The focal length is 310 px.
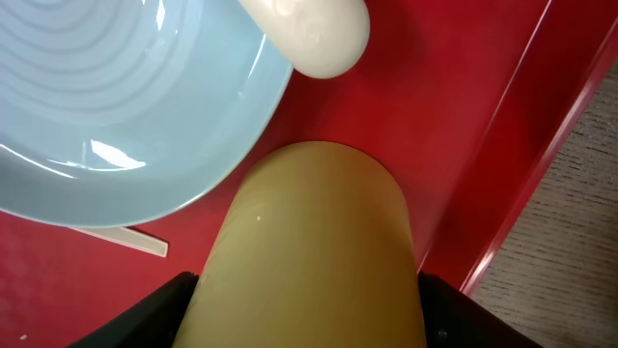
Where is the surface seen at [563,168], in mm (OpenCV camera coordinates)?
(93, -2, 112)

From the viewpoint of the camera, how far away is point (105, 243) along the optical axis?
0.500 feet

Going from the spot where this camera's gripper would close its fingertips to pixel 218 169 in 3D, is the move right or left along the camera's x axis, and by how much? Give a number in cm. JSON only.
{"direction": "left", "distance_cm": 3.0}

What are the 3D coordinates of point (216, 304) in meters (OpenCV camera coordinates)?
(-0.019, 0.027, 0.065)

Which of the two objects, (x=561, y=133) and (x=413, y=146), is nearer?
(x=561, y=133)

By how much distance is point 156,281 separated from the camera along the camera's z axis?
0.159 meters

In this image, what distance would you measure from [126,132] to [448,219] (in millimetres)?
130

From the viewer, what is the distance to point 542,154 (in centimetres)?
9.3

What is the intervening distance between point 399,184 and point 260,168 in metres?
0.053

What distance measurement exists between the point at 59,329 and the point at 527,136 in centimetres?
25.7

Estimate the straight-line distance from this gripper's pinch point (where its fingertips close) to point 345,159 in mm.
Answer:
44

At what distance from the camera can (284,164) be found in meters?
0.105

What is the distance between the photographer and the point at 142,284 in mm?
161

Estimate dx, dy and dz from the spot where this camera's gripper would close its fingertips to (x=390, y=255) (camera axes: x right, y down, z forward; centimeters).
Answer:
(2.2, -1.4, -1.6)

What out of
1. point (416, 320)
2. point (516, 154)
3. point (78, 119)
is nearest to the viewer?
point (416, 320)

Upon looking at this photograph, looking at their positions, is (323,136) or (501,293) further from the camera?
(501,293)

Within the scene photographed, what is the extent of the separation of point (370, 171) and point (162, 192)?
0.079 metres

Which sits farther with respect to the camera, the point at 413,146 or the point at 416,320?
the point at 413,146

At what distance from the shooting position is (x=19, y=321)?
0.618ft

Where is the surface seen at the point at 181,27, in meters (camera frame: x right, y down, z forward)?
(-0.041, -0.048, 0.102)

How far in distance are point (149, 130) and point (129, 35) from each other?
34 millimetres

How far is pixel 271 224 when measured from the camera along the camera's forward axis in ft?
0.260

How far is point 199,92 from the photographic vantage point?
110mm

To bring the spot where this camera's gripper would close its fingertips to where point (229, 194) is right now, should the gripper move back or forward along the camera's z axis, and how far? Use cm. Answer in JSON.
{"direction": "forward", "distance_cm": 3.7}

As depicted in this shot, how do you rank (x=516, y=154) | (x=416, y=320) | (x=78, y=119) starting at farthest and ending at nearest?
(x=78, y=119)
(x=516, y=154)
(x=416, y=320)

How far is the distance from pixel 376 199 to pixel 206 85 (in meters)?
0.069

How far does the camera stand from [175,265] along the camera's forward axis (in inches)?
5.99
